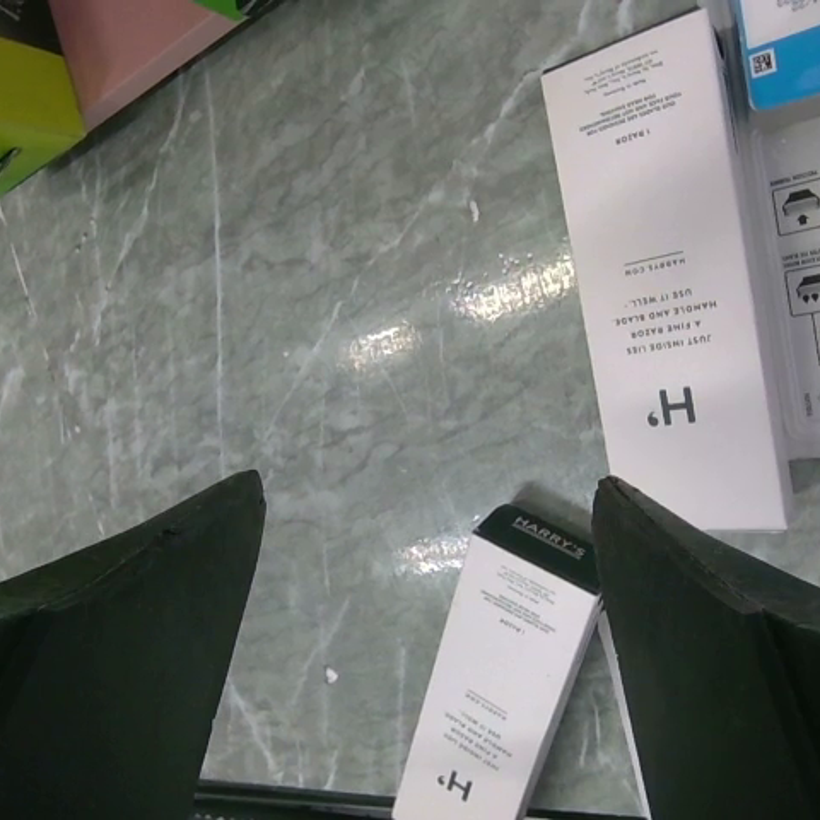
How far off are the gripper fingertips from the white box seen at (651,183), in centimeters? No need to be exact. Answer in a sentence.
The Euclidean distance from the gripper fingertips to the white box seen at (651,183) is 13 centimeters.
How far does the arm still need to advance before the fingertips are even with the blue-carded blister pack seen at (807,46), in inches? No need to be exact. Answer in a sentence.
The along-axis distance from the fingertips to the blue-carded blister pack seen at (807,46) works out to 5 inches.
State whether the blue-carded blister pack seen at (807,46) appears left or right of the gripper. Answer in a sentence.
To line up with the blue-carded blister pack seen at (807,46), the gripper must shift right.
